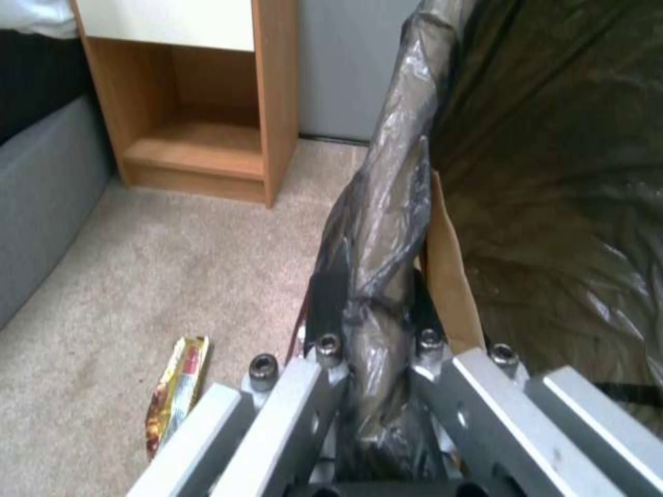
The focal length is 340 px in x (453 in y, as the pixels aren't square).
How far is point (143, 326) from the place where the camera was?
0.595 m

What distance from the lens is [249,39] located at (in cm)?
63.0

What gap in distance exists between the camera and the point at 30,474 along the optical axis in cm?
43.8

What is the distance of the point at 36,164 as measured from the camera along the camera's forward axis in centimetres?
60.0

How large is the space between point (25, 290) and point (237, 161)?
454 millimetres

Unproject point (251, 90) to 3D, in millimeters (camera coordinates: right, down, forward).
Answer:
(-236, -362, 1011)

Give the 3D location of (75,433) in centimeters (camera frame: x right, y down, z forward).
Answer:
(-35.8, 18.9, 47.3)

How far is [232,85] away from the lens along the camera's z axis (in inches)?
39.85

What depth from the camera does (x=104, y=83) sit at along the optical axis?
746 millimetres

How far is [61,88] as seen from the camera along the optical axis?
661 millimetres

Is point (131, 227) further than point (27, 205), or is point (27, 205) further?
point (131, 227)

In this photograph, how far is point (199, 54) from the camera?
0.979m

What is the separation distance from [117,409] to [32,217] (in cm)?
32.2

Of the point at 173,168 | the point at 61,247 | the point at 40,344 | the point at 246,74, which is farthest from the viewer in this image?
the point at 246,74

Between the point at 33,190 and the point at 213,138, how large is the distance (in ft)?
1.342

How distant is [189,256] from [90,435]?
306 mm

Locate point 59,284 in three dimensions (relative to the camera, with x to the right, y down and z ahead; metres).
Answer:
(-0.509, 0.045, 0.633)

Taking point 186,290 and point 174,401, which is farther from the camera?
point 186,290

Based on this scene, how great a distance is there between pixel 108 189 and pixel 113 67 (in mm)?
214

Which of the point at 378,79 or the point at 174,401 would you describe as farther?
the point at 378,79

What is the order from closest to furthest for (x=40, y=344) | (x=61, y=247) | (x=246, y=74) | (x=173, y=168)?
(x=40, y=344) < (x=61, y=247) < (x=173, y=168) < (x=246, y=74)

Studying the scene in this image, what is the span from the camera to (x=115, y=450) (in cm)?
46.4

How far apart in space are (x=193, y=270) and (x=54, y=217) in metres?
0.265
